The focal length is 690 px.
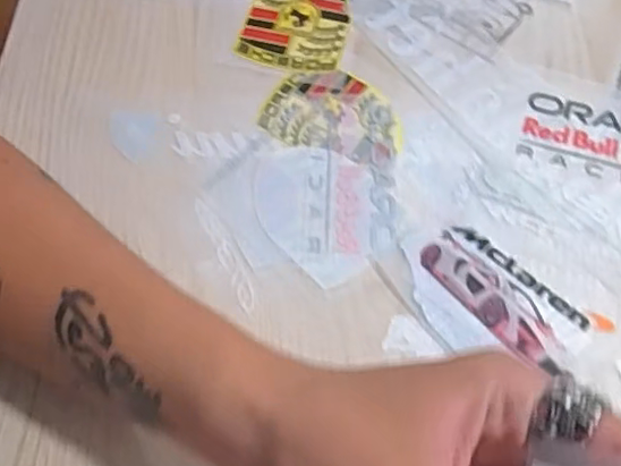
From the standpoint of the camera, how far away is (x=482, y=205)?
33.9 centimetres

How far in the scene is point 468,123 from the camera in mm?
362

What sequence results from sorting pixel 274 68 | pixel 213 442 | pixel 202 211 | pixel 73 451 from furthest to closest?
pixel 274 68, pixel 202 211, pixel 73 451, pixel 213 442

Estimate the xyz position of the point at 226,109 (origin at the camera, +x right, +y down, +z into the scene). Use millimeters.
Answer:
(-46, -67, 363)

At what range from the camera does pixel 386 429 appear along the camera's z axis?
209mm

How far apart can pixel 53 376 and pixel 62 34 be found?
0.684 ft

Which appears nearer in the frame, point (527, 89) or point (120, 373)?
point (120, 373)

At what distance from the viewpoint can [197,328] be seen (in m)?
0.245

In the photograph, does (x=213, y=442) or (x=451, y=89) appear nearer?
(x=213, y=442)

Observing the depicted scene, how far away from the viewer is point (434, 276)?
1.068 ft

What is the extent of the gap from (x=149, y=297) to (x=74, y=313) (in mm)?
27

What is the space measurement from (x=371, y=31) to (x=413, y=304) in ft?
0.537

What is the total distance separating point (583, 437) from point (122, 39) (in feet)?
1.022

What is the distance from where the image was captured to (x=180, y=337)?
24.2 cm

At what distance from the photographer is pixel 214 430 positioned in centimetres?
22.9

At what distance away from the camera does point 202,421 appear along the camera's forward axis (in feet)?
0.760

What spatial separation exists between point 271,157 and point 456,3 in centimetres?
14.8

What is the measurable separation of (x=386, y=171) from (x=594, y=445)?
0.178m

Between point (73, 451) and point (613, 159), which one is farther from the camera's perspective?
point (613, 159)

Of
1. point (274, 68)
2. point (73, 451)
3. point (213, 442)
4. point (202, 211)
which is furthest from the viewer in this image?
point (274, 68)

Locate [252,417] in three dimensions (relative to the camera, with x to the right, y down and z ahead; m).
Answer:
(-0.019, 0.057, 0.221)

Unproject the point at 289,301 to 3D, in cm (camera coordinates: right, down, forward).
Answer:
(-1.0, 3.1, 32.3)

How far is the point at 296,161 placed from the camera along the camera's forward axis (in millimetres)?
349
